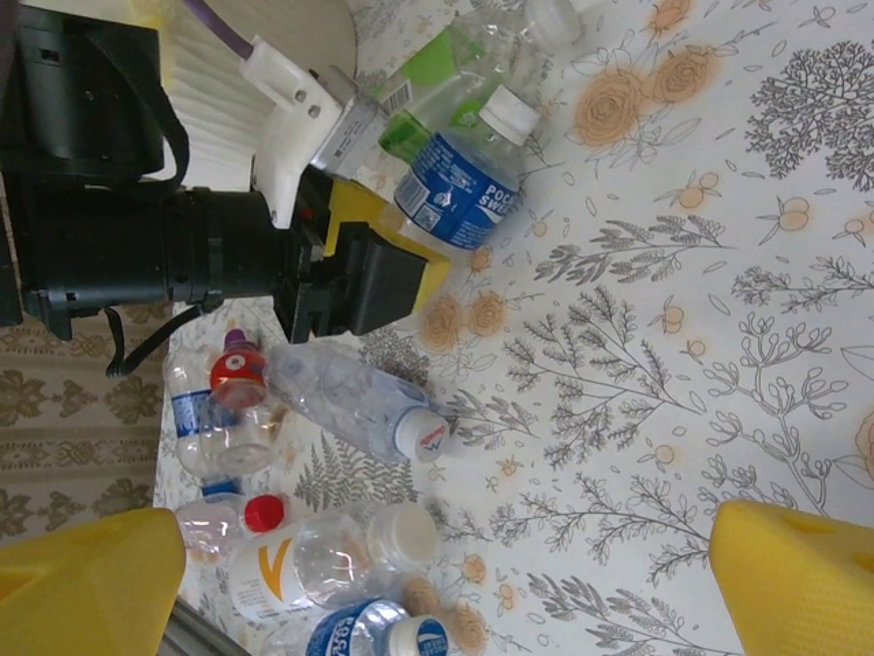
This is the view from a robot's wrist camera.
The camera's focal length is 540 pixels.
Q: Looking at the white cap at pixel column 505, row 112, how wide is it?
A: 2.1 cm
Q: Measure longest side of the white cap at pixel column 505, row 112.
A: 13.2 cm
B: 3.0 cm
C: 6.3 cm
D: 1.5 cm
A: B
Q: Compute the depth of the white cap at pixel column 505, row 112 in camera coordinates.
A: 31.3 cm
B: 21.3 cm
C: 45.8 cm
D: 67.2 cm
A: A
